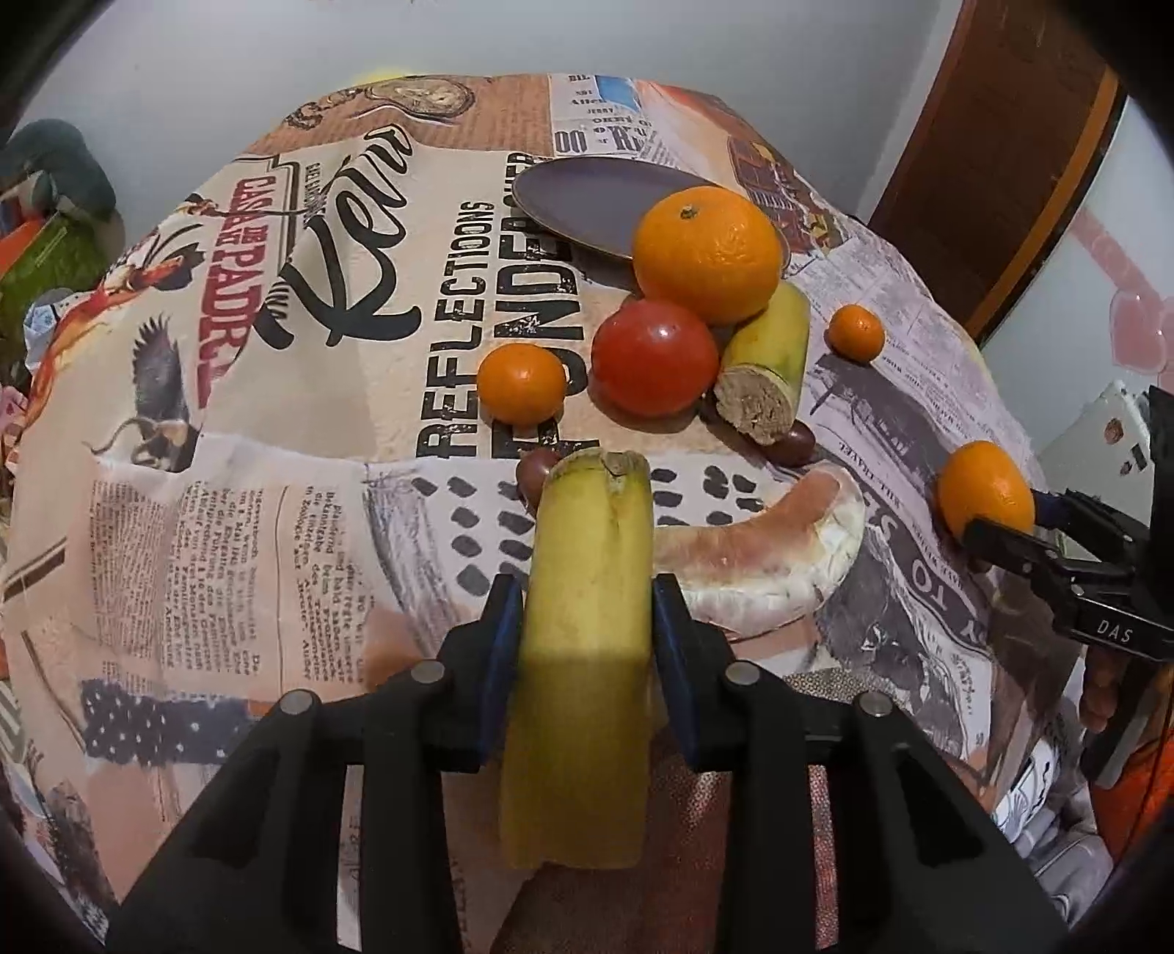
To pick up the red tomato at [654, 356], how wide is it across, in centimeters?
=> 4.9
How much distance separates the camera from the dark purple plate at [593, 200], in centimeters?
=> 27.9
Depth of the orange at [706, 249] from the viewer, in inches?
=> 6.2
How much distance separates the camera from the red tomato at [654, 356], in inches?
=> 6.3
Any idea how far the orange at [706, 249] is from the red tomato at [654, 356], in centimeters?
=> 5.0
